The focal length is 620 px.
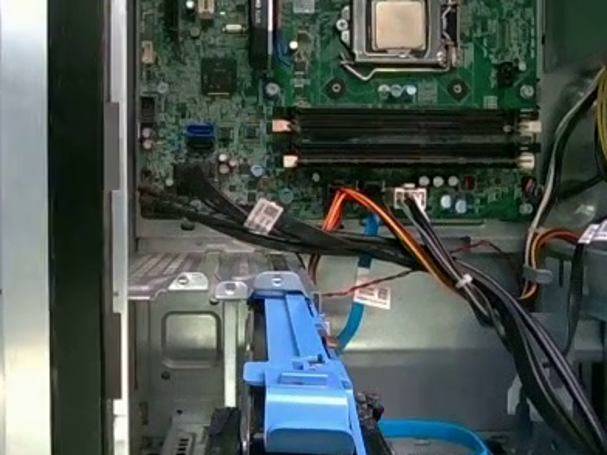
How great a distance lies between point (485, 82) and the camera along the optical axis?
0.381 meters

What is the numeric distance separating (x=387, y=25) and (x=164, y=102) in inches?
5.58

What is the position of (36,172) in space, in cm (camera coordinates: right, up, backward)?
(-16.8, 3.5, -37.5)

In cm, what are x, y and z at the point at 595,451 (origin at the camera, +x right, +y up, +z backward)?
(12.9, -9.9, -28.5)

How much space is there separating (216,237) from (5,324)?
146 mm

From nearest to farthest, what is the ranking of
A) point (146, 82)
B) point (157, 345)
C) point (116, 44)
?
point (116, 44), point (146, 82), point (157, 345)

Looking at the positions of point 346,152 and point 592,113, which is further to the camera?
point 592,113

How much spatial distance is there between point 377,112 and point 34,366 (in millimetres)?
268

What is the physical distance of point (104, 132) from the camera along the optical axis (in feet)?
0.698

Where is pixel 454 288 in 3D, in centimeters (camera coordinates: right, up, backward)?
(8.0, -3.2, -33.4)

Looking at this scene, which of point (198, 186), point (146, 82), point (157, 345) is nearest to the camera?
point (198, 186)

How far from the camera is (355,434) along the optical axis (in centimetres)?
13.5

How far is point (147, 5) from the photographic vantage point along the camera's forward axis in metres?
0.357

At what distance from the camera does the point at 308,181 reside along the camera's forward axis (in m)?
0.372

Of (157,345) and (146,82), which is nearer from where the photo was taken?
(146,82)

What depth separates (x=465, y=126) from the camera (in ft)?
1.230

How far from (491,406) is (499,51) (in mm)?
227

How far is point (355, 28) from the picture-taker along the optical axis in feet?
1.200

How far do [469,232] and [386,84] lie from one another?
107mm

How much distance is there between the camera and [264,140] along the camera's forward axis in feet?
1.210

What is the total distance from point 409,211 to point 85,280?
0.638ft

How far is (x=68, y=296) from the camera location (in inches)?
8.31
